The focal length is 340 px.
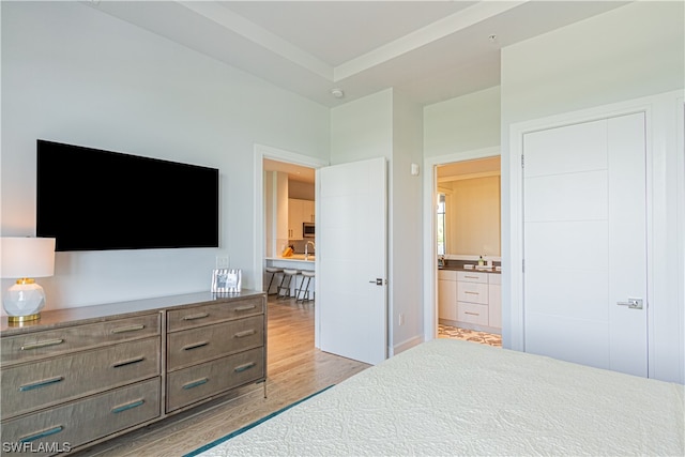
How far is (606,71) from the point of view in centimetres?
235

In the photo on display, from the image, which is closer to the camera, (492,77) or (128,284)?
(128,284)

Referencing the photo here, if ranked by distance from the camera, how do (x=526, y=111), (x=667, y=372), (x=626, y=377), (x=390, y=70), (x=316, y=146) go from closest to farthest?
1. (x=626, y=377)
2. (x=667, y=372)
3. (x=526, y=111)
4. (x=390, y=70)
5. (x=316, y=146)

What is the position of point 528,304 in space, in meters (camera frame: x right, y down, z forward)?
(1.41, 0.58, 2.62)

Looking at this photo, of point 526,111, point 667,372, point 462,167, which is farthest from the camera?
point 462,167

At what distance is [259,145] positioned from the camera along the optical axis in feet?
11.0

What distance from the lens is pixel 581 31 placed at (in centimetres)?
245

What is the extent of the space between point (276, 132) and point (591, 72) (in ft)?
8.74

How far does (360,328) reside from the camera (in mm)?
3691

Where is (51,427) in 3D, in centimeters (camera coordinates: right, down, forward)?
(-151, 103, 179)

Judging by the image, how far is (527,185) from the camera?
2.63m

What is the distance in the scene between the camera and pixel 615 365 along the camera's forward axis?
2268 mm

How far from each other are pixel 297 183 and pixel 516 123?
6878 millimetres

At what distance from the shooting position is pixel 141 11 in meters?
2.36

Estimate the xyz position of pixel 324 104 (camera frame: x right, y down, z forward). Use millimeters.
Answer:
(-207, -1457, 4043)

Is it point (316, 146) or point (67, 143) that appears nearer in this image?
point (67, 143)

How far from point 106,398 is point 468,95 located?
408 centimetres

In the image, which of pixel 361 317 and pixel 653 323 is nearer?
pixel 653 323

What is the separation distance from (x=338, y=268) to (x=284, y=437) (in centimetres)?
280

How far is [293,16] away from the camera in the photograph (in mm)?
2621

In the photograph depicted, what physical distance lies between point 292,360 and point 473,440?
9.38 feet

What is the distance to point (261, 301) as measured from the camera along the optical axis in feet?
9.15

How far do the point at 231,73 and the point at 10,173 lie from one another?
1.82 m
